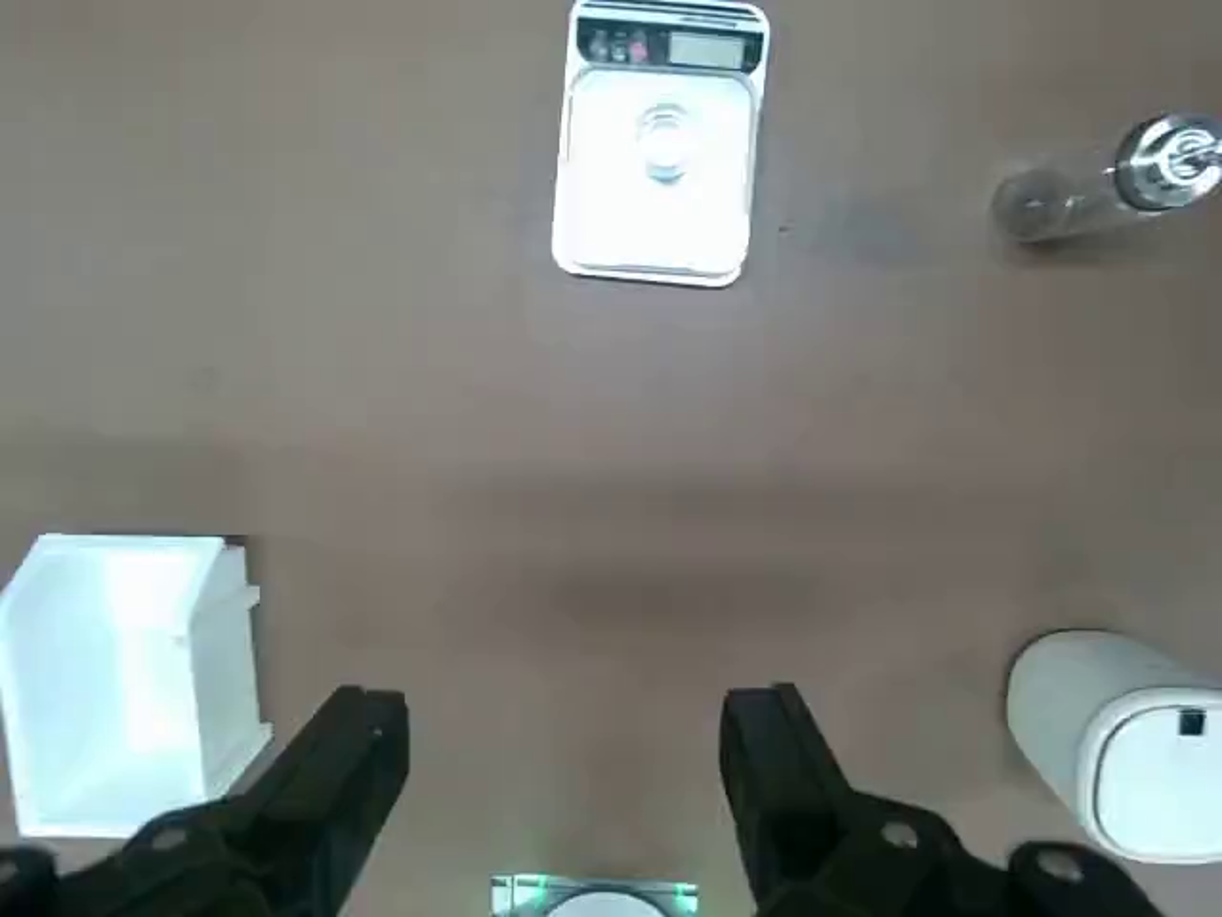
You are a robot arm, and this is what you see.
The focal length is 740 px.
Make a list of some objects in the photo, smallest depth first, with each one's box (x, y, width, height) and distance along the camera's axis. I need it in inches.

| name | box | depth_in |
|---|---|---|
| clear glass bottle | [993, 115, 229, 128] | 16.2 |
| white plastic bin | [1006, 630, 216, 234] | 20.2 |
| white digital scale | [552, 0, 217, 287] | 21.5 |
| white plastic bin | [0, 535, 271, 302] | 26.1 |

